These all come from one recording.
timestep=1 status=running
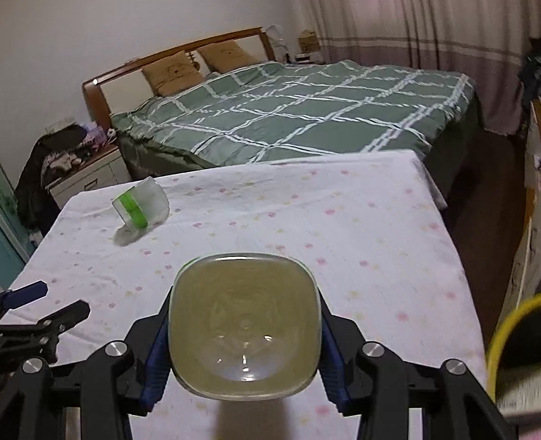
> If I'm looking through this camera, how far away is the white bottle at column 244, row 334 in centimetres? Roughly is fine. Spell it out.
Nine centimetres
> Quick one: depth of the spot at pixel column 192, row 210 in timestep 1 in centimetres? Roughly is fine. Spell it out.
Forty centimetres
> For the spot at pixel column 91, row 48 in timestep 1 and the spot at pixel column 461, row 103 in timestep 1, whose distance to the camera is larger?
The spot at pixel column 91, row 48 in timestep 1
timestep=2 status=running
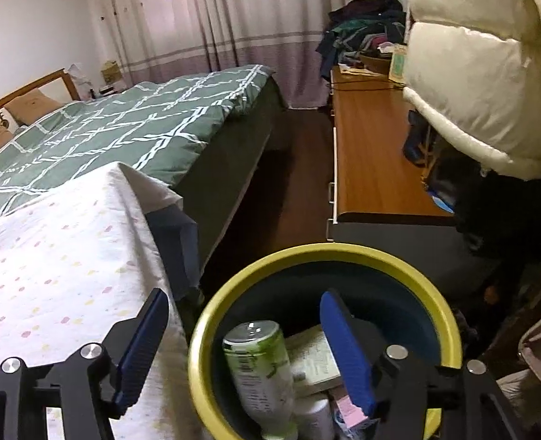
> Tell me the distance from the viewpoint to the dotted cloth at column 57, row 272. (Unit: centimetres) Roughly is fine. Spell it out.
Twenty-four centimetres
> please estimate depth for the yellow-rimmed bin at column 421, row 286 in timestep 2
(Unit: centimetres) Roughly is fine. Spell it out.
Twenty-five centimetres
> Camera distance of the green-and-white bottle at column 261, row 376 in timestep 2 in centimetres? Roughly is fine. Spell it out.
Twenty-four centimetres
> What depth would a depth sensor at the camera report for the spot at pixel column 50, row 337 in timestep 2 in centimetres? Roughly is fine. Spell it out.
Eighteen centimetres
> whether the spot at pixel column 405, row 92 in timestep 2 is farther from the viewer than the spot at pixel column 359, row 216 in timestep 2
No
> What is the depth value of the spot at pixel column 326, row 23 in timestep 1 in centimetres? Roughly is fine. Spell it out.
Two hundred sixty-seven centimetres
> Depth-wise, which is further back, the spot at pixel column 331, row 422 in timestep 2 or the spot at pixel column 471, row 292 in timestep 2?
The spot at pixel column 471, row 292 in timestep 2
